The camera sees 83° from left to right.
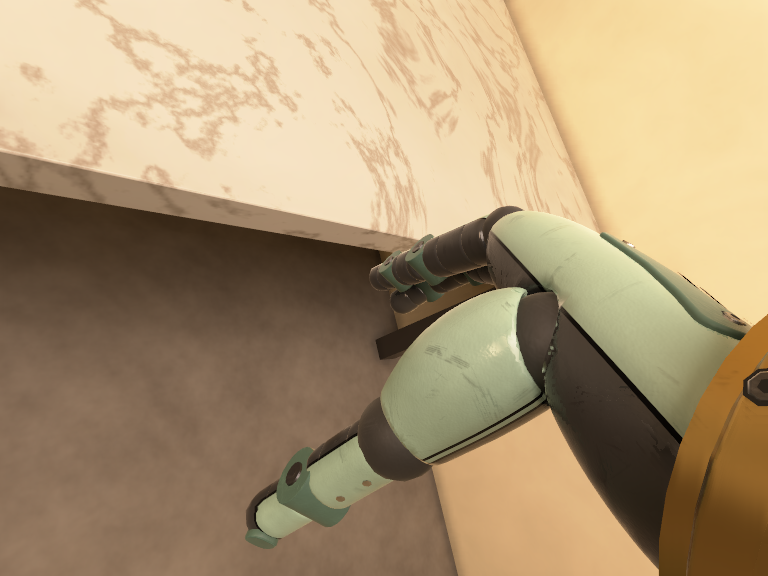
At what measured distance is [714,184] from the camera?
93.9cm

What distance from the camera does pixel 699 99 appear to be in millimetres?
967

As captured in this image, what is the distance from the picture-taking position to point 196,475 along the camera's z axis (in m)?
0.94

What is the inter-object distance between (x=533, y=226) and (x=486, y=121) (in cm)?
80.9

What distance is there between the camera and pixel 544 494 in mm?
1158

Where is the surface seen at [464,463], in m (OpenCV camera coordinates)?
(0.247, 0.538, 1.337)

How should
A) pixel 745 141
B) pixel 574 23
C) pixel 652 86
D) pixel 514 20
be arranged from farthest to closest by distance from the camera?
1. pixel 514 20
2. pixel 574 23
3. pixel 652 86
4. pixel 745 141

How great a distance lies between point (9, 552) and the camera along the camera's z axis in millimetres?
709

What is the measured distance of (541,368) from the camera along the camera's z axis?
7.4 cm

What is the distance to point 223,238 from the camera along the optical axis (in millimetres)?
1209

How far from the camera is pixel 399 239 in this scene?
1.658ft

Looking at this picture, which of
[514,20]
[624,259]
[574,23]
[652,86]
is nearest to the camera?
[624,259]

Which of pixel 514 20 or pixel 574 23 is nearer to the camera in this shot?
pixel 574 23

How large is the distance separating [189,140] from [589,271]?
0.35 m

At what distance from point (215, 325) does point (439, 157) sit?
0.74 metres

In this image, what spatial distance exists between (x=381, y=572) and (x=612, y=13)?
1.57 metres

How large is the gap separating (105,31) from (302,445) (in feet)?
3.31

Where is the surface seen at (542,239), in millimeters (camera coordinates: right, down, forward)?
(33, -10, 91)

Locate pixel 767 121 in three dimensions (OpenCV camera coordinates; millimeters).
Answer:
(777, -337, 883)

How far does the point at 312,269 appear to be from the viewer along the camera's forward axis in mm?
1392

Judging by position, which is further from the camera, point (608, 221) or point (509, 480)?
point (509, 480)

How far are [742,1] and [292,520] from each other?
131.1cm

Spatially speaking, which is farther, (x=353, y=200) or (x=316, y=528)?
(x=316, y=528)
